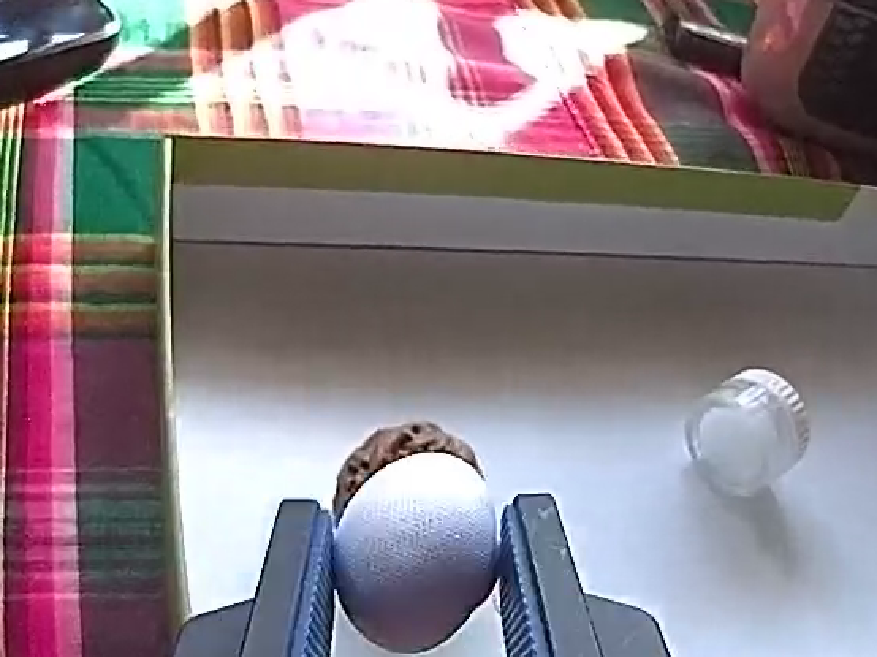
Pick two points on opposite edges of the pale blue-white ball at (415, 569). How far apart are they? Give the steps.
Real size ≈ 2.5 cm
Endpoints: (415, 453), (415, 651)
Size in pixels = 651 − 453 = 198 px
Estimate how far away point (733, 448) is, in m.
0.222
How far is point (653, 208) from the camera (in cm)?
26.3
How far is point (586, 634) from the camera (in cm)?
8.9
